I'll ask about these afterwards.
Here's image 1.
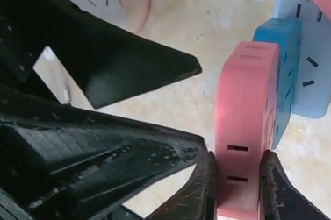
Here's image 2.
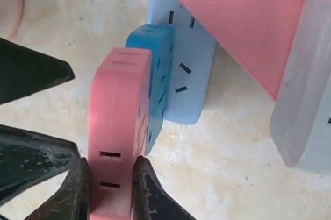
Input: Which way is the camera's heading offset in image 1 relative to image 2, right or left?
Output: Left
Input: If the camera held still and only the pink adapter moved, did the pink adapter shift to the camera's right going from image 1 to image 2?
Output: No
